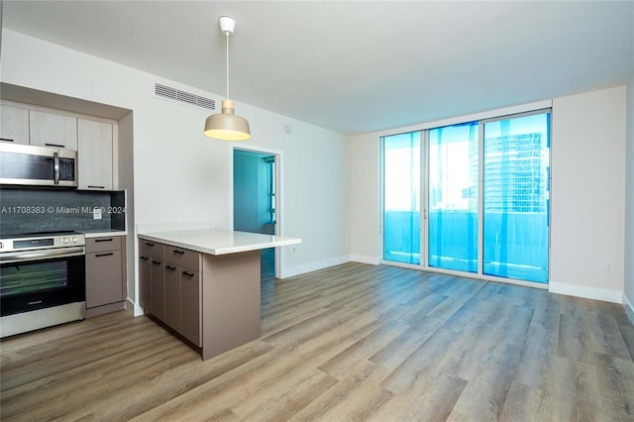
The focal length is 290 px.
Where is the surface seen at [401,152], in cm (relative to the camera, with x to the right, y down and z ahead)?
(168, -117, 578)

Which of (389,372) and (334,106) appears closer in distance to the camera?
(389,372)

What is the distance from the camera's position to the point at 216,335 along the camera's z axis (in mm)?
2436

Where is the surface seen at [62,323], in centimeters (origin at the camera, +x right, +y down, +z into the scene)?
(-259, 114, 297)

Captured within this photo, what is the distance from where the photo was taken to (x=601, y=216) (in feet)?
12.5

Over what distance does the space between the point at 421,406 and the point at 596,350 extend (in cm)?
189

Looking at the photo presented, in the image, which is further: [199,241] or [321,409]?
[199,241]

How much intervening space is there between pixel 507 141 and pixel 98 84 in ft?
17.9

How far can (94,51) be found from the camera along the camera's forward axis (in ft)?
9.37

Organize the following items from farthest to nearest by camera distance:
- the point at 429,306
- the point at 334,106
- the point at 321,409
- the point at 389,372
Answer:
1. the point at 334,106
2. the point at 429,306
3. the point at 389,372
4. the point at 321,409

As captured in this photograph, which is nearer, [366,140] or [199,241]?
[199,241]

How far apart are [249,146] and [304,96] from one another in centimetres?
111

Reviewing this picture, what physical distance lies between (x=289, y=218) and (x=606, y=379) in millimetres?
4041

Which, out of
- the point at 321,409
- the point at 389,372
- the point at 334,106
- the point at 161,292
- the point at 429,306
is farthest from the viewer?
the point at 334,106

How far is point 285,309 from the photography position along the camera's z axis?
11.5 ft

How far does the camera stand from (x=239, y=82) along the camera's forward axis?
3.57 meters

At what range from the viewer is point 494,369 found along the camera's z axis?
2244 millimetres

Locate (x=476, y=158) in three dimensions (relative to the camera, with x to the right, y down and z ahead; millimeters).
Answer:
(2657, -880, 4848)

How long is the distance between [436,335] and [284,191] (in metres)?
3.12

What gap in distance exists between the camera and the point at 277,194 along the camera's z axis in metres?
4.89

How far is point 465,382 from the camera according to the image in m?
2.09

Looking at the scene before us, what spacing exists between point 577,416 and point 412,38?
300cm

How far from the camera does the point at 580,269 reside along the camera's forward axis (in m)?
3.96
